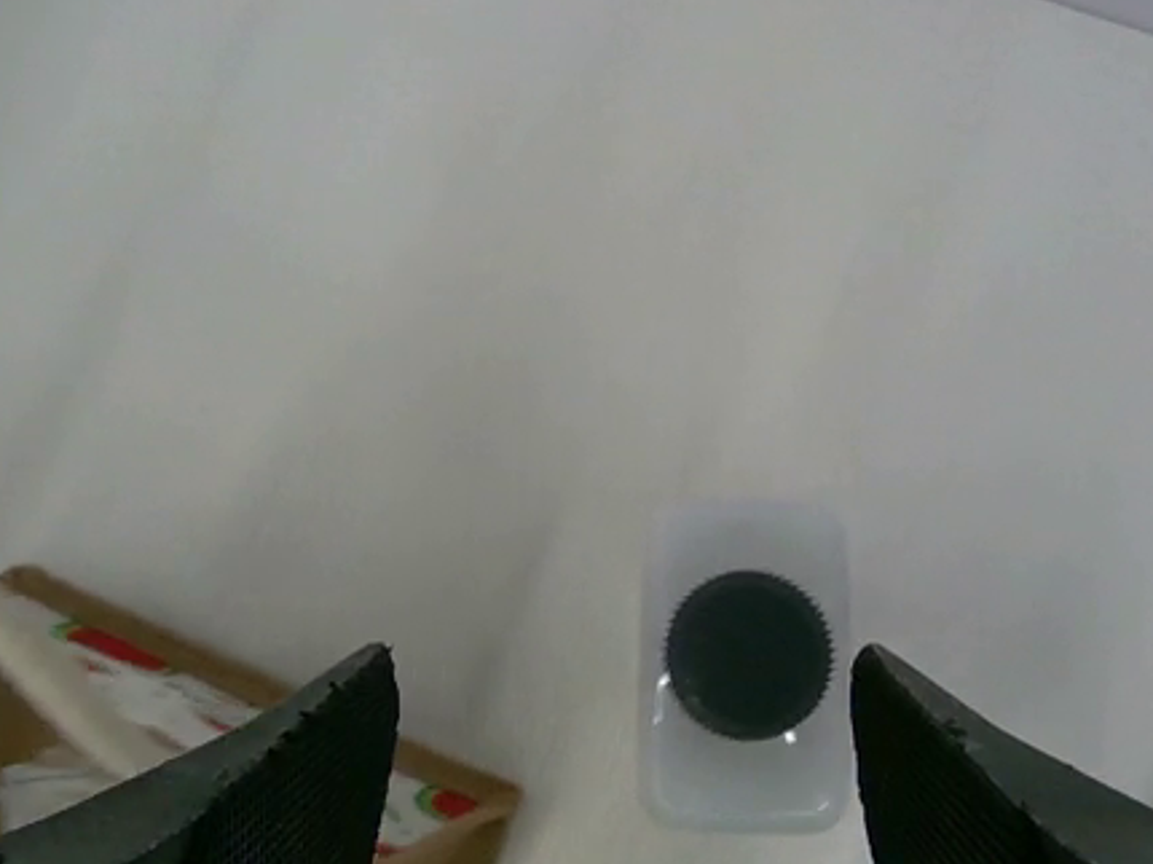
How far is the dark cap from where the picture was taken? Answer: about 213 millimeters
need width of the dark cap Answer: about 34 millimeters
